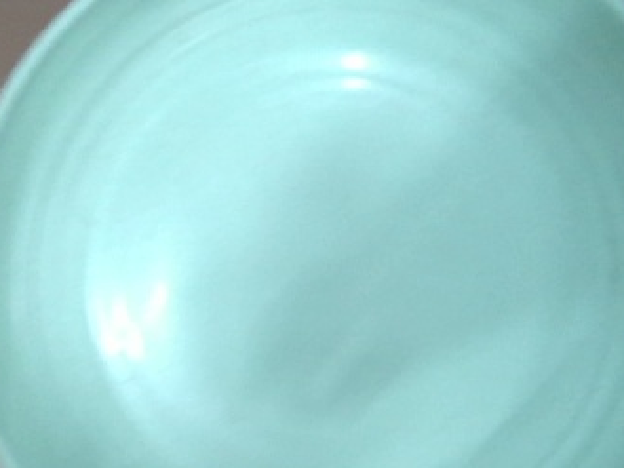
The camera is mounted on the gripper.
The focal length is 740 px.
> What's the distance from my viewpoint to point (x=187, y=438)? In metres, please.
Roughly 0.214m
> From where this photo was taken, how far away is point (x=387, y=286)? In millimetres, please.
Roughly 212mm
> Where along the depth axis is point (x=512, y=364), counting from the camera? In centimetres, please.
Roughly 21.6cm
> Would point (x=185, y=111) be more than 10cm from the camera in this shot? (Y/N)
Y
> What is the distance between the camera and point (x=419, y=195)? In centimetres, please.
Roughly 20.9cm
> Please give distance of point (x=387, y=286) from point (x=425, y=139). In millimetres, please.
Roughly 42mm
